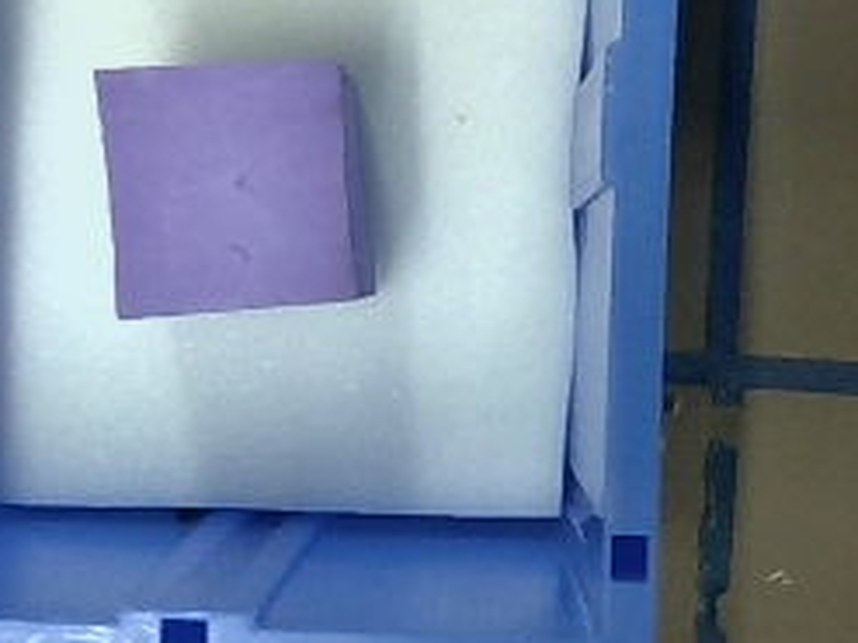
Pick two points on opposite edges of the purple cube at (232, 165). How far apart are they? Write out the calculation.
Actual size ~ 5.8 cm
Edges: (224, 64), (245, 310)
Apparent size = sqrt((245 - 224)**2 + (310 - 64)**2) = 247 px
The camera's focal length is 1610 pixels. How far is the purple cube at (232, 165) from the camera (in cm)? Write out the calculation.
Depth = focal length * actual size / apparent size = 1610 * 5.8 / 247 = 37.8 cm
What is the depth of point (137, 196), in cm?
37.9
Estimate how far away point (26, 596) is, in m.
0.363
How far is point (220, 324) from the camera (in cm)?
43.6
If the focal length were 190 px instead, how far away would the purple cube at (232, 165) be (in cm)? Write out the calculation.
Depth = focal length * actual size / apparent size = 190 * 5.8 / 247 = 4.5 cm
